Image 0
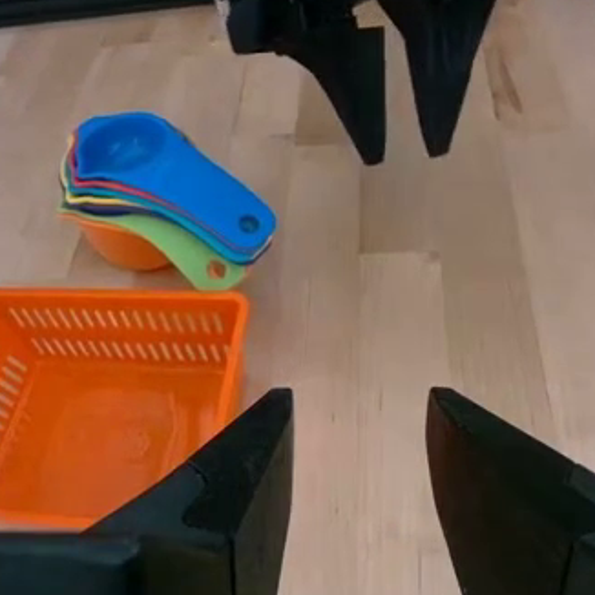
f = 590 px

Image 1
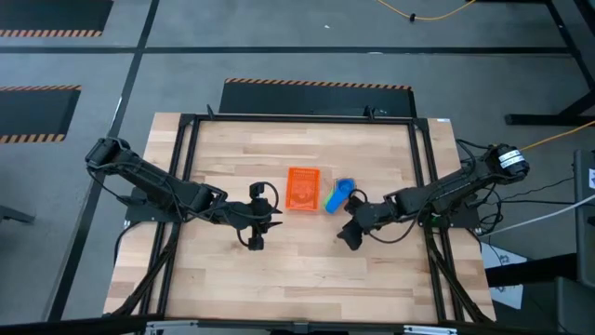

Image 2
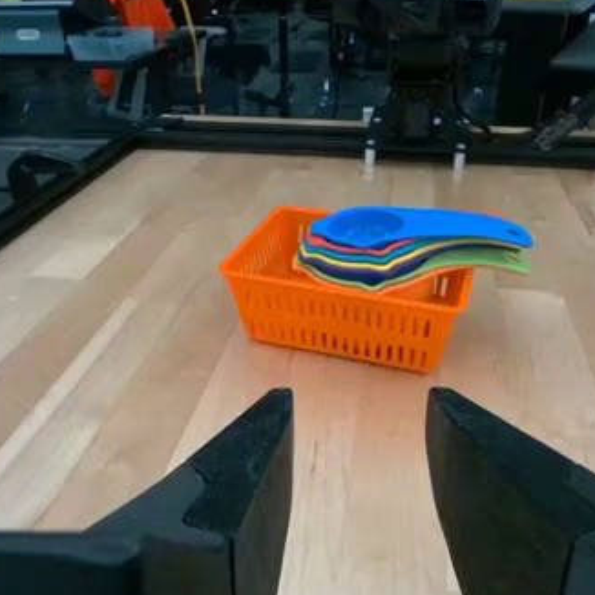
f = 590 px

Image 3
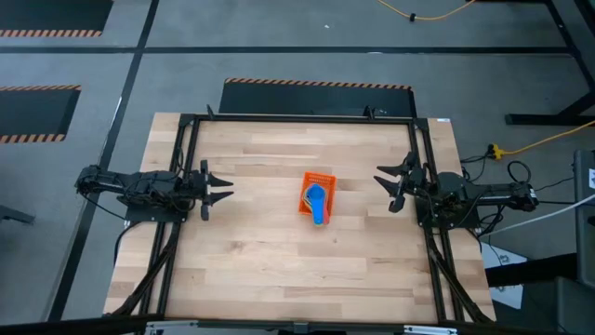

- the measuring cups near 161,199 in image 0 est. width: 85 millimeters
